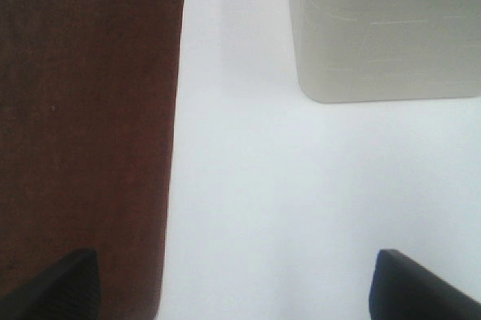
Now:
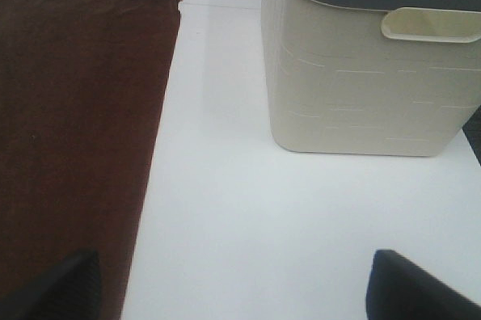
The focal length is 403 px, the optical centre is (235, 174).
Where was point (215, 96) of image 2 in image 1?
[235, 42]
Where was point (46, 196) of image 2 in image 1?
[75, 174]
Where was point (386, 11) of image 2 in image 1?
out of view
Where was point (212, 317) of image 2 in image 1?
[246, 289]
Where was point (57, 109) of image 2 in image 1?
[72, 73]
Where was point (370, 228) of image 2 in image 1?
[406, 187]
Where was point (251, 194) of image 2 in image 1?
[278, 157]
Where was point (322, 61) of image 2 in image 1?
[354, 14]
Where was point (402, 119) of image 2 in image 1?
[446, 65]
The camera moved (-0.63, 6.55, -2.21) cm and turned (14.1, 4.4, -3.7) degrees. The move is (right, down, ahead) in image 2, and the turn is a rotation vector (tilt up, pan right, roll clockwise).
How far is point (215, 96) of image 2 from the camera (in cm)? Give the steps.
Same point in image 1: (235, 42)
Lens distortion: small
Without the rotation = (235, 42) rotated by (-14.1, -4.4, 3.7) degrees = (210, 145)
Disparity in y = 145 - 96 = 49 px
Pixels from centre = 145 - 174 = -29 px
Depth = (focal length * move down - pixels from centre * move ahead) / disparity = (403 * 6.55 - (-29) * (-2.21)) / 49 = (2639.65 - 64.09) / 49 = 2575.56 / 49 = 52.6 cm
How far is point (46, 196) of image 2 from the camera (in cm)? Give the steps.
Same point in image 1: (75, 174)
Lens distortion: small
Without the rotation = (75, 174) rotated by (-14.1, -4.4, 3.7) degrees = (30, 265)
Disparity in y = 265 - 196 = 69 px
Pixels from centre = 265 - 174 = 91 px
Depth = (focal length * move down - pixels from centre * move ahead) / disparity = (403 * 6.55 - 91 * (-2.21)) / 69 = (2639.65 - (-201.11)) / 69 = 2840.76 / 69 = 41.2 cm
